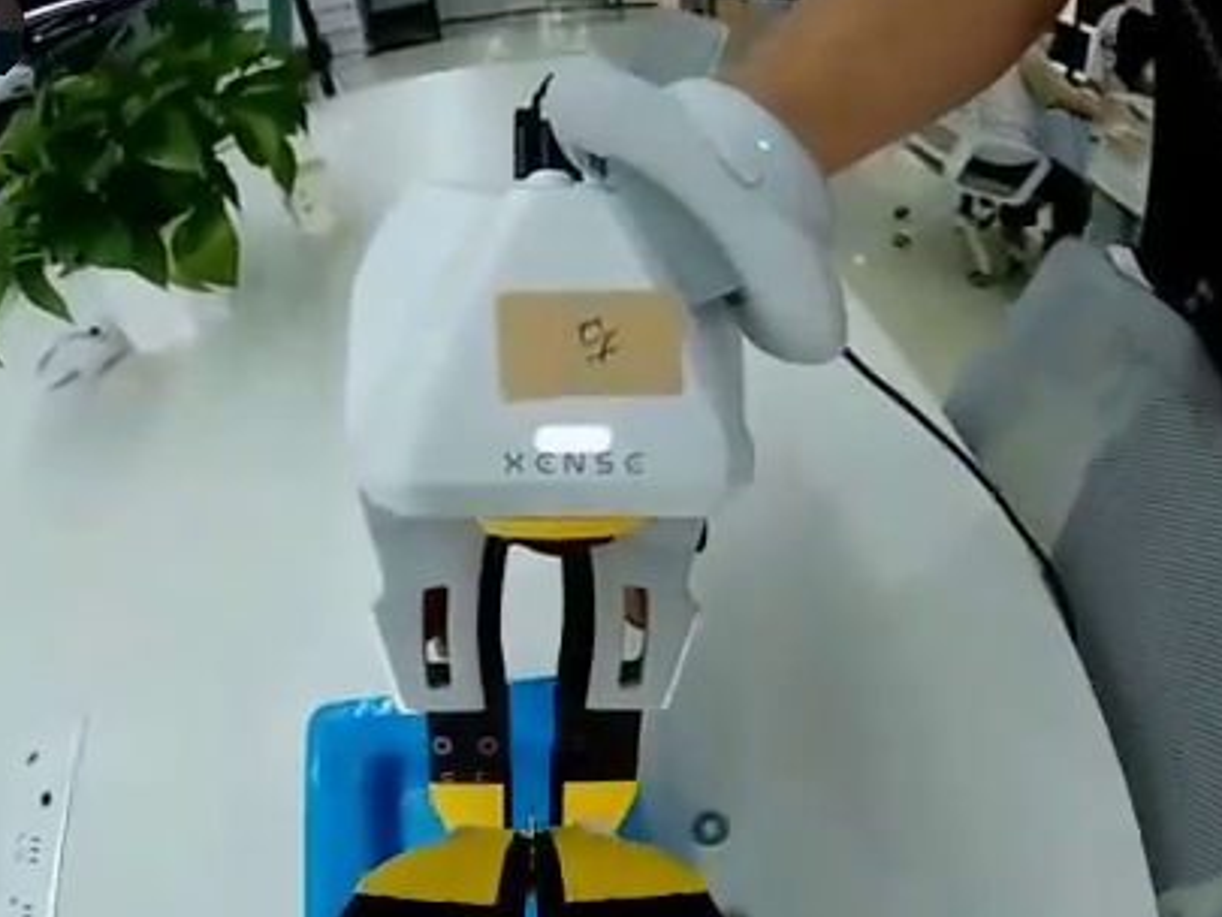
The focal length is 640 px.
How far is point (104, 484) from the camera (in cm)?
43.0
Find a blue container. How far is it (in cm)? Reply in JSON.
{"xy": [369, 758], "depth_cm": 26.2}
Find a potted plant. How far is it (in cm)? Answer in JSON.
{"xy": [95, 209], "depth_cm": 36.0}
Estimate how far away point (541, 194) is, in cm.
8.7
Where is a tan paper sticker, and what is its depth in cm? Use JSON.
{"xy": [568, 342], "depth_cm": 8.2}
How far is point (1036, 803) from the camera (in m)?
0.21
